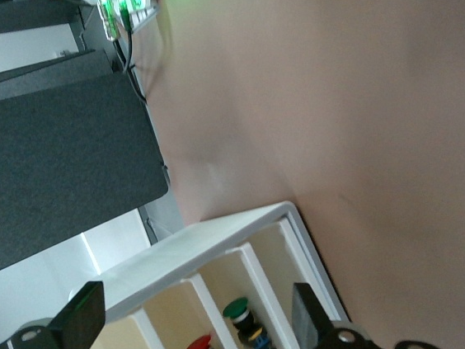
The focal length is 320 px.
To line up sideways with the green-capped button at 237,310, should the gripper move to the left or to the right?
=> right
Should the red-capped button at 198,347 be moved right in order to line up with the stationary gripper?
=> yes
